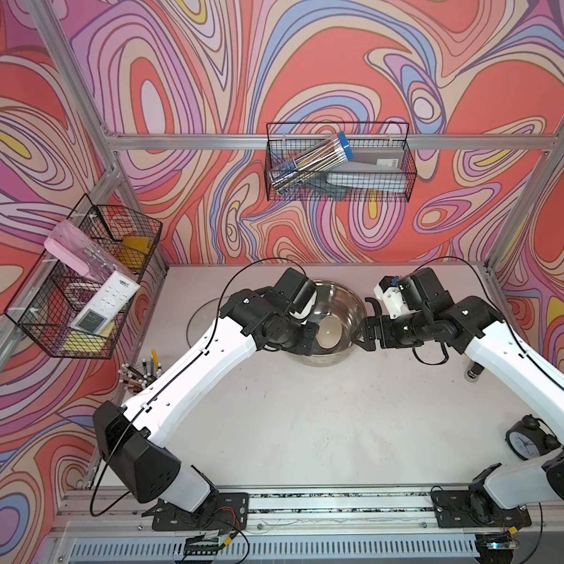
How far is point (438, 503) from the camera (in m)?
0.751
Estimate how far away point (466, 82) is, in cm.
83.6
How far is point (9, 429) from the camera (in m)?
0.639
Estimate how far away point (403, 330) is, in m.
0.644
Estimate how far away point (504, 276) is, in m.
1.198
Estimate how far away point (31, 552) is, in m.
0.682
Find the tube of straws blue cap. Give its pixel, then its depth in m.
(336, 151), 0.788 m
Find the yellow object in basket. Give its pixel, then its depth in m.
(132, 250), 0.792 m
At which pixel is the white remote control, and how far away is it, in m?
(113, 295), 0.693 m
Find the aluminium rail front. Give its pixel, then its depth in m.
(388, 527), 0.741 m
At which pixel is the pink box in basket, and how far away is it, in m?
(72, 243), 0.685 m
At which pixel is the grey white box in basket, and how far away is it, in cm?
(380, 168), 90.0 cm
